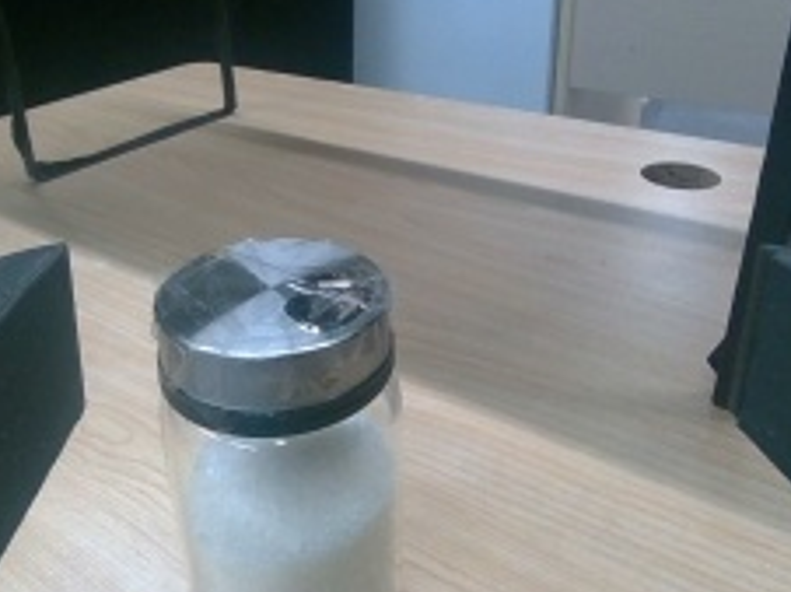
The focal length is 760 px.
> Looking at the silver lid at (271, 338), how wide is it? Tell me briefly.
Around 2.3 inches across.
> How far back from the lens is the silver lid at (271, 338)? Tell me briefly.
Roughly 7.5 inches.
